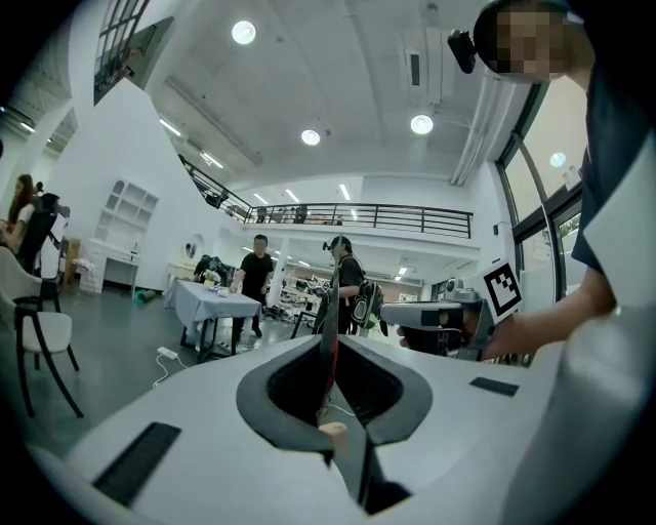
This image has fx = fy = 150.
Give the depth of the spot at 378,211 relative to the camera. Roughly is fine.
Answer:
15 feet
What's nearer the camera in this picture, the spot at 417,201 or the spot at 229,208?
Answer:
the spot at 417,201
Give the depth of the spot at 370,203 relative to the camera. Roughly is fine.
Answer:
16 feet
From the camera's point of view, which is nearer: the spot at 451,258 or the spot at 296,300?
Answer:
the spot at 451,258
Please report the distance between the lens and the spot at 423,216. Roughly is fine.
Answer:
13 feet
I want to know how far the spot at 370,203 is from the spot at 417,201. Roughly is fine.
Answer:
5 feet
